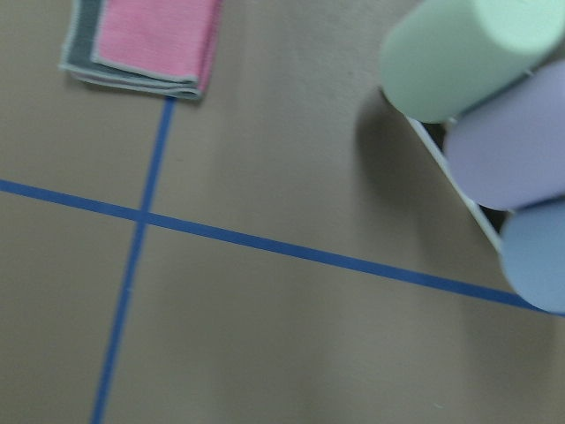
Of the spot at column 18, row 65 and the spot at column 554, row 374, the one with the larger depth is the spot at column 18, row 65.
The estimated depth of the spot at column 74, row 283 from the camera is 37.3 cm.
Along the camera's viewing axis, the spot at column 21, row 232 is 38.2 cm out.
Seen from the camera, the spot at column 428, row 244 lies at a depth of 35.4 cm.
